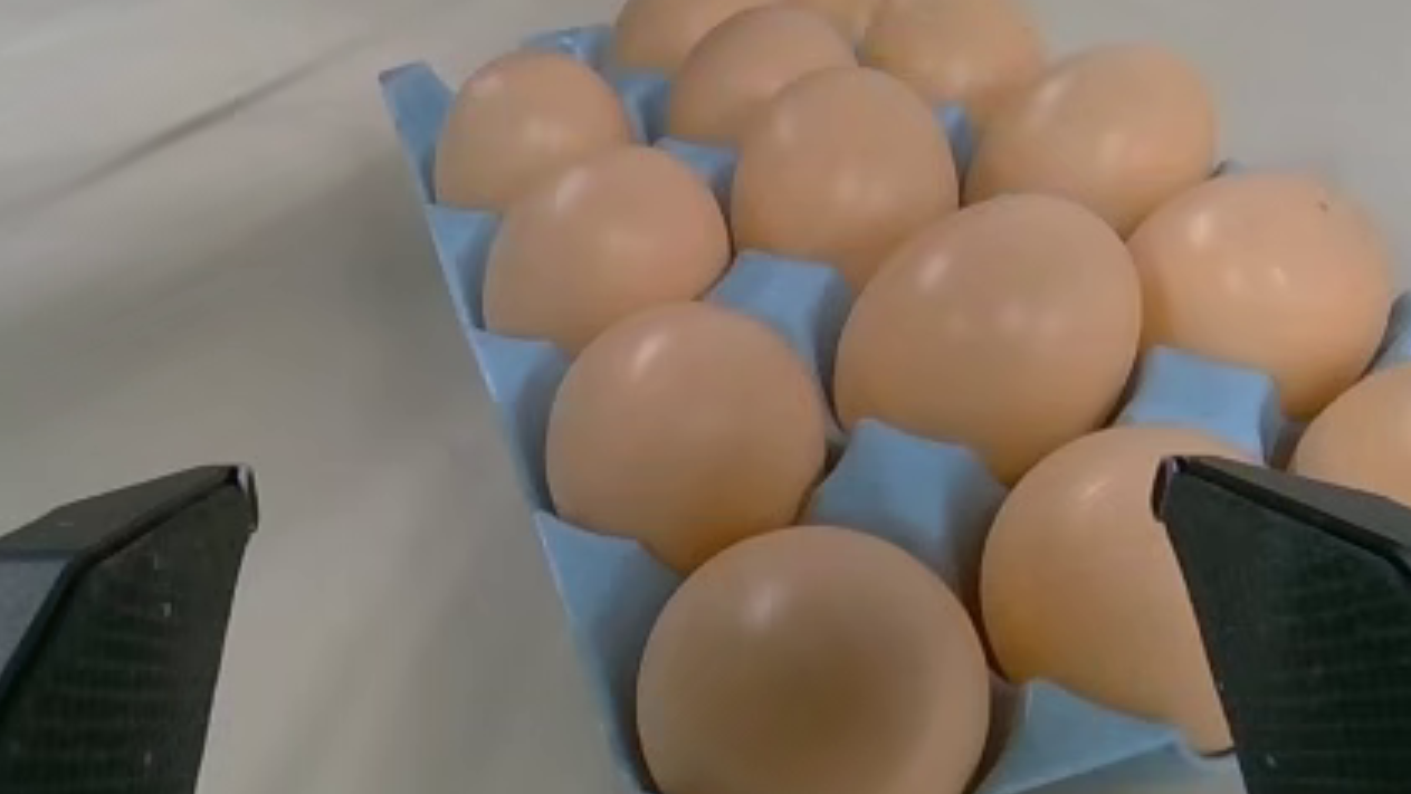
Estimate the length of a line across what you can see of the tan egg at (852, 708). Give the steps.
True size ≈ 3.9 cm
Endpoints: (659, 627), (980, 763)
Size in the image = √((980 - 659)² + (763 - 627)²) = 349 px
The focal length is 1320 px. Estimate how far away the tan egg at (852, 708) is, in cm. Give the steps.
Distance = focal length × true size / size in the image = 1320 × 3.9 / 349 = 14.8 cm
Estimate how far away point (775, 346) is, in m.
0.18
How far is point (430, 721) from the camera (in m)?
0.19
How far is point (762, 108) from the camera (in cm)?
25.3
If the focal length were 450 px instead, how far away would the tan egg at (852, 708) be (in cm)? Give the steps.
Distance = focal length × true size / size in the image = 450 × 3.9 / 349 = 5.0 cm
